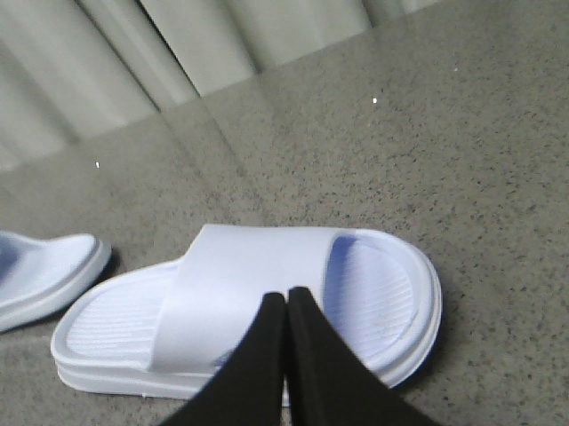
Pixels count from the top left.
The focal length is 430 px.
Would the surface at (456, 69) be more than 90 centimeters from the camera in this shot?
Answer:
no
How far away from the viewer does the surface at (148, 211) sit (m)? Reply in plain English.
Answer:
In this image, the depth of the surface at (148, 211) is roughly 0.421 meters.
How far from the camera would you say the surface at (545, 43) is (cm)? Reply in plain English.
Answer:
The depth of the surface at (545, 43) is 35.6 centimeters.
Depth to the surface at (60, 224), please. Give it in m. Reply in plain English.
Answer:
From the viewpoint of this photo, the surface at (60, 224) is 0.482 meters away.
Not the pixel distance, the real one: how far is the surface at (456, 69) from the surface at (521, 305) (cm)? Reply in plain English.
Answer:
A straight line from the surface at (456, 69) to the surface at (521, 305) would be 25.0 centimeters long.
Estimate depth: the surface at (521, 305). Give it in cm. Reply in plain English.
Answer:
The camera sees the surface at (521, 305) at a depth of 19.9 centimeters.
